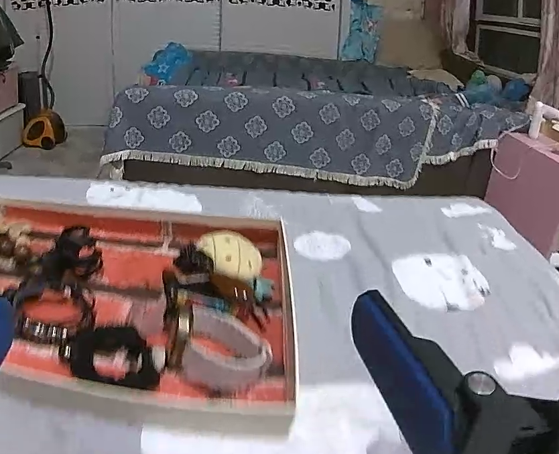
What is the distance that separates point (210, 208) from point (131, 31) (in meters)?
3.121

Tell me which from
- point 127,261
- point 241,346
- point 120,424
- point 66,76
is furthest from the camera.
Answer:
point 66,76

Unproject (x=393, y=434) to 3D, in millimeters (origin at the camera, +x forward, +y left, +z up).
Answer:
(239, -81, -134)

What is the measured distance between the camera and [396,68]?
10.356ft

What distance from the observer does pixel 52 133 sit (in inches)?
106.81

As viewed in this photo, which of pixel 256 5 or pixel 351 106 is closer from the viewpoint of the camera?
pixel 351 106

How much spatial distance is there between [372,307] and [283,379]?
0.190 m

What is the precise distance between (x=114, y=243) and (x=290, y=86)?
7.682ft

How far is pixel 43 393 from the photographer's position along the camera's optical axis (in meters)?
0.209

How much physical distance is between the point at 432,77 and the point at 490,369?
3.134 metres

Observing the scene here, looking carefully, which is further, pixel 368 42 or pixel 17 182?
pixel 368 42

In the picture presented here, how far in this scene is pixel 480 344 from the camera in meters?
0.318

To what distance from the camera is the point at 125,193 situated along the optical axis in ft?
1.680

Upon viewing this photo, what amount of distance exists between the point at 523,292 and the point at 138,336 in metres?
0.377

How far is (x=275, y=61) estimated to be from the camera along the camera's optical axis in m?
3.081

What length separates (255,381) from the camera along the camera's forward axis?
26.5cm

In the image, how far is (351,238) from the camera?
0.461 m

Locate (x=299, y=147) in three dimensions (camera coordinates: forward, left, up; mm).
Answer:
(1545, -79, 294)

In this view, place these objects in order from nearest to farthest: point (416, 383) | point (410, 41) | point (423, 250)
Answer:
1. point (416, 383)
2. point (423, 250)
3. point (410, 41)

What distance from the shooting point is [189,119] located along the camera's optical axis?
4.710 feet

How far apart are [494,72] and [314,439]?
3192mm

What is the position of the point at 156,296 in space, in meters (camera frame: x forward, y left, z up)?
(0.341, 0.103, -0.061)

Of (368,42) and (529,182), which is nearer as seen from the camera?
(529,182)
